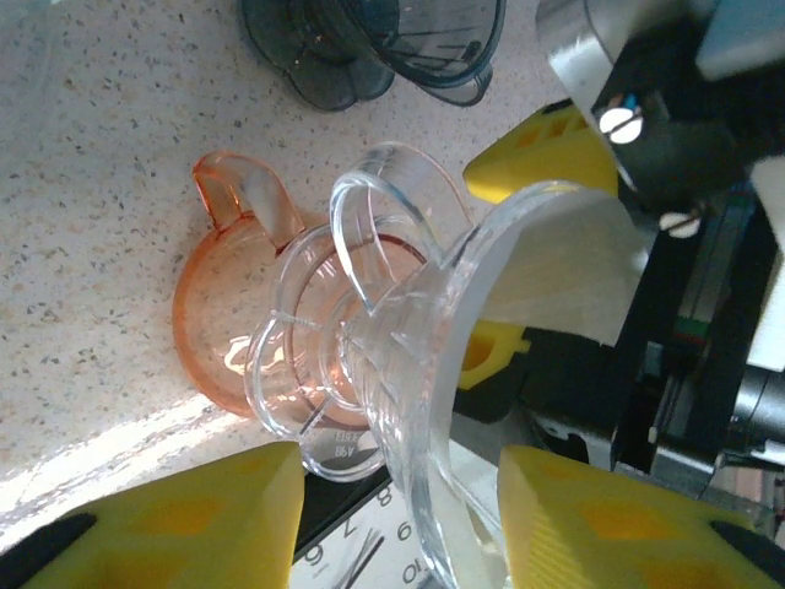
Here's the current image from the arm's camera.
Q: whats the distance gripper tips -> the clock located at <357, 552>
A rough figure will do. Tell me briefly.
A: Looks like 8 in.
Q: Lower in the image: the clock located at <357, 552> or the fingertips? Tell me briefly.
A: The clock located at <357, 552> is lower in the image.
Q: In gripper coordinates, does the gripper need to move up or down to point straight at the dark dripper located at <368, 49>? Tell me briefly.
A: Move up.
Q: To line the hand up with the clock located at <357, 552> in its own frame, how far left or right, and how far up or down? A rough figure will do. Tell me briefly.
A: Go 1 in to the left and 7 in down.
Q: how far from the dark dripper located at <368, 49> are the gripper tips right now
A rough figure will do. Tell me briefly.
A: My estimate: 6 in.
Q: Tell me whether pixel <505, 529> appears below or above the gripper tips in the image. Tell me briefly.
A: Pixel <505, 529> appears below the gripper tips in the image.
